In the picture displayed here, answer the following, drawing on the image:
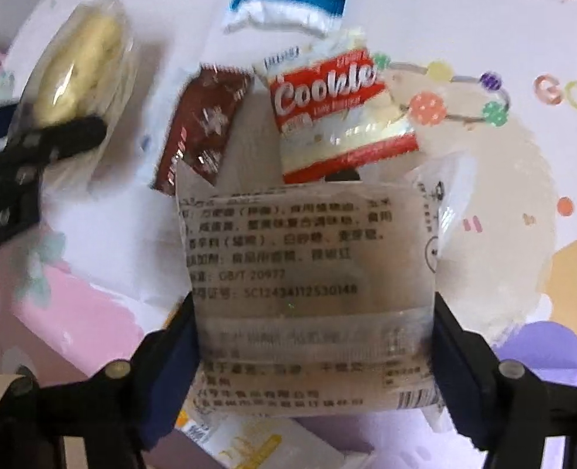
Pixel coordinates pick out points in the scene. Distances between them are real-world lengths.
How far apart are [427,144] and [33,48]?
0.416m

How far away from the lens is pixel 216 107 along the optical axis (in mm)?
190

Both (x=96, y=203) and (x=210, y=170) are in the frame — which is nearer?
(x=210, y=170)

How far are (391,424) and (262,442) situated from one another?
0.063 m

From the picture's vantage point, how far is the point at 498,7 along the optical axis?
16.8 cm

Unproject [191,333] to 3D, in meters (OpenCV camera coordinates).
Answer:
(-0.028, 0.029, 0.098)

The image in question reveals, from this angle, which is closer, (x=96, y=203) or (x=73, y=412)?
(x=73, y=412)

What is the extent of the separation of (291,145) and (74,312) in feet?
0.587

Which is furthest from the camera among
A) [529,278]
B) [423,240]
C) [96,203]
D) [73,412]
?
[96,203]

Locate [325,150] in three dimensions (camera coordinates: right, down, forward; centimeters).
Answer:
(1.8, -4.1, 17.0)

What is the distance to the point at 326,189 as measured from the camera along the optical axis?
0.332 ft

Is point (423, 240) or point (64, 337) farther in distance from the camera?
point (64, 337)

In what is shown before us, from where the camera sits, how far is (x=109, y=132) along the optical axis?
6.78 inches

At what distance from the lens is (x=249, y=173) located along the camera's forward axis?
0.189m

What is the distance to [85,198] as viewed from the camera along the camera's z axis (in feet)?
0.718

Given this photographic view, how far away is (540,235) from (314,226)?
12.7cm

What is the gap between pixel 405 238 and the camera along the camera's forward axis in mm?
95

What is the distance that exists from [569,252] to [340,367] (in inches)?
5.35

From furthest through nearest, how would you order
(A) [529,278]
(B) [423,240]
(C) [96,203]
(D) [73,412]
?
(C) [96,203] > (A) [529,278] > (B) [423,240] > (D) [73,412]

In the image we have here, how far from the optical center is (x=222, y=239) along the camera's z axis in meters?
0.101

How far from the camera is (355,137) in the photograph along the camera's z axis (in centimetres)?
16.8

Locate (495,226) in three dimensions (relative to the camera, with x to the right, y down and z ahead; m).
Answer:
(0.100, -0.002, 0.153)

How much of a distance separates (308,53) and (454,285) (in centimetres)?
14.4
